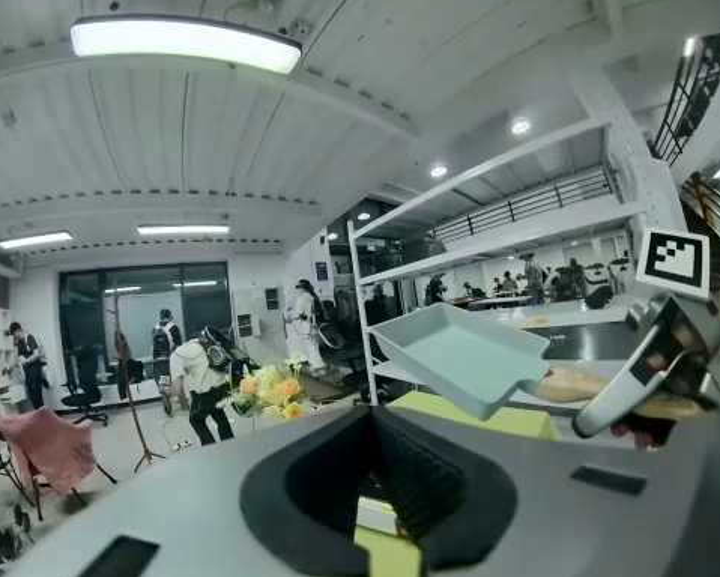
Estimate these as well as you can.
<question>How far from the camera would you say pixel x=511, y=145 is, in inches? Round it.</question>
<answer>191</answer>
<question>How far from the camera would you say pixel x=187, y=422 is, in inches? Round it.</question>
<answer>91</answer>
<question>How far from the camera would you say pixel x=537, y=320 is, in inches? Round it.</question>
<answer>36</answer>
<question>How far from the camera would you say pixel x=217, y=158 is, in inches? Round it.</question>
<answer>77</answer>
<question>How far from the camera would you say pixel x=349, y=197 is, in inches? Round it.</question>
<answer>117</answer>
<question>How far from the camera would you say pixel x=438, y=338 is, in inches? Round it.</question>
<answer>14</answer>
